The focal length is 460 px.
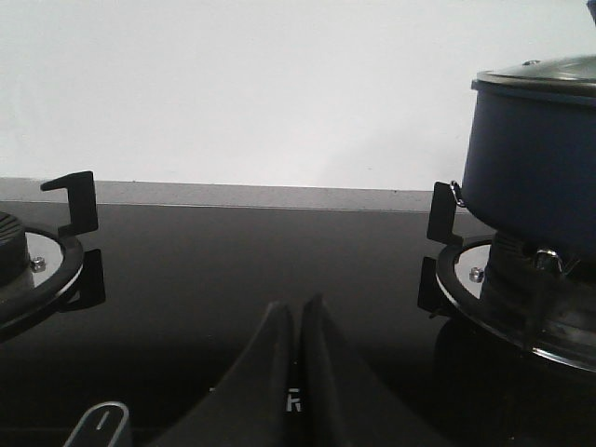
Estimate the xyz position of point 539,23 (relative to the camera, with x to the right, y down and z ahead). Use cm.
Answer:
(26.6, -20.0, 51.2)

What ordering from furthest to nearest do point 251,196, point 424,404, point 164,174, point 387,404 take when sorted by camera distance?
point 164,174 > point 251,196 > point 424,404 > point 387,404

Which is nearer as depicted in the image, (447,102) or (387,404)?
(387,404)

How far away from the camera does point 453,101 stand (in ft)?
1.764

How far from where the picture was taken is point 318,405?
8.1 cm

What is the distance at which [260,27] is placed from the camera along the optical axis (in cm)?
50.5

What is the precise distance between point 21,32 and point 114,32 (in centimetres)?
9.8

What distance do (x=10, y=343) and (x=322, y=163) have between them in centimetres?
37.7

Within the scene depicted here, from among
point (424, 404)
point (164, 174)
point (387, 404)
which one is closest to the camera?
point (387, 404)

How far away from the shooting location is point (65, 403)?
8.71 inches

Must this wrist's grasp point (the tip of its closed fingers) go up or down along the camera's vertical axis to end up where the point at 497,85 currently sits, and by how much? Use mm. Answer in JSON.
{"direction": "up", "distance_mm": 100}

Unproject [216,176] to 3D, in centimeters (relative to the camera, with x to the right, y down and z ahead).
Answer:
(-10.0, -3.5, 56.1)

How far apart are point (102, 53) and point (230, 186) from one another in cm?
20.1

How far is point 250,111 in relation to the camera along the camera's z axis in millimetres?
535

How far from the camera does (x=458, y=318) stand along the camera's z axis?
30.3 cm

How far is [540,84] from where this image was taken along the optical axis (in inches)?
9.17

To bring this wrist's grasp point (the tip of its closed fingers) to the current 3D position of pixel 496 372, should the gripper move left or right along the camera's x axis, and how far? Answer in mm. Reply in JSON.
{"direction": "right", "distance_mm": 109}

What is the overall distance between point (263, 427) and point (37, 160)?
578 millimetres

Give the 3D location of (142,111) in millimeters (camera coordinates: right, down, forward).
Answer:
(-180, -108, 531)

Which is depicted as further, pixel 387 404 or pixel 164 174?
pixel 164 174

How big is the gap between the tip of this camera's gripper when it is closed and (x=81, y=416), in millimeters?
153

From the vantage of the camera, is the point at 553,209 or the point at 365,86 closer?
the point at 553,209

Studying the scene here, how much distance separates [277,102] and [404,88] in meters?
0.147

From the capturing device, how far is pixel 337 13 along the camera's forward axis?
503mm

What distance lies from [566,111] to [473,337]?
0.464 feet

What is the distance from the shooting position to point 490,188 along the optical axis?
0.902ft

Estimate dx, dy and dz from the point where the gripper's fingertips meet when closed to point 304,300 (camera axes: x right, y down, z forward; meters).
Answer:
(0.005, 0.034, 0.205)
